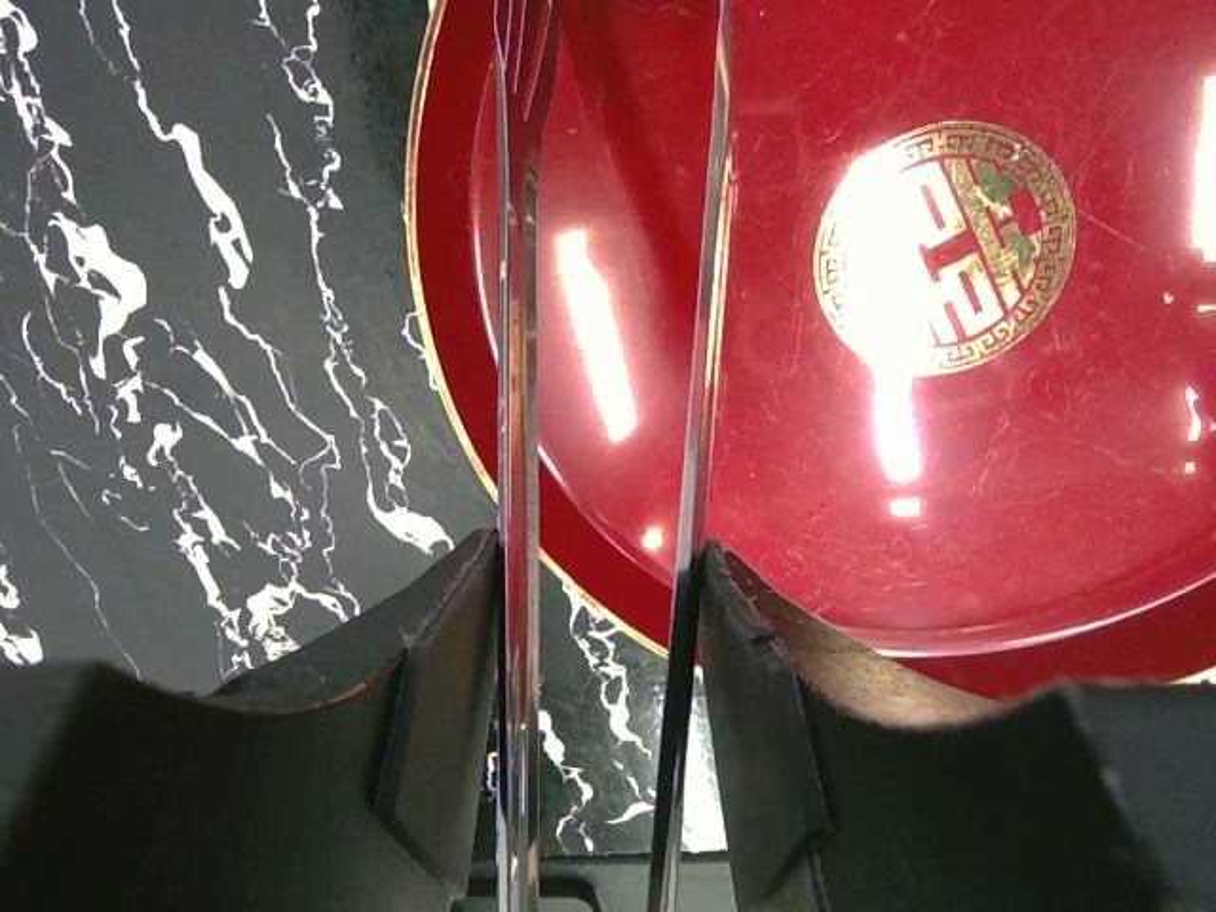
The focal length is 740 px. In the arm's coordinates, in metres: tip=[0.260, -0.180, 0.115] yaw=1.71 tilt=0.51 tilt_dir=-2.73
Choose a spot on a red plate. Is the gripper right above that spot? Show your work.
Red plate: pixel (964, 464)
Where the gripper would land: (650, 407)
Offset right in the image ≈ 0.100 m
Offset up in the image ≈ -0.012 m
Image right, in the arm's axes = (cos(yaw), sin(yaw)) = (cos(1.71), sin(1.71)) = (-0.139, 0.990)
Image up, in the arm's axes = (-sin(yaw), cos(yaw)) = (-0.990, -0.139)
Move = offset right * image right + offset up * image up = 0.100 * (-0.139, 0.990) + (-0.012) * (-0.990, -0.139) = (-0.002, 0.101) m
Goal = tip + move = (0.260, -0.180) + (-0.002, 0.101) = (0.258, -0.079) m
Length of the move = sqrt((-0.002)^2 + 0.101^2) = 0.101 m
Lined up (within 0.02 m)? 0.101 >= 0.02, so no
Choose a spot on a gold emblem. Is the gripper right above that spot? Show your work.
Gold emblem: pixel (947, 228)
Where the gripper would land: (650, 407)
Offset right in the image ≈ 0.082 m
Offset up in the image ≈ 0.059 m
Image right, in the arm's axes = (cos(yaw), sin(yaw)) = (cos(1.71), sin(1.71)) = (-0.139, 0.990)
Image up, in the arm's axes = (-sin(yaw), cos(yaw)) = (-0.990, -0.139)
Move = offset right * image right + offset up * image up = 0.082 * (-0.139, 0.990) + 0.059 * (-0.990, -0.139) = (-0.070, 0.073) m
Goal = tip + move = (0.260, -0.180) + (-0.070, 0.073) = (0.190, -0.107) m
Length of the move = sqrt((-0.070)^2 + 0.073^2) = 0.101 m
Lined up (within 0.02 m)? 0.101 >= 0.02, so no
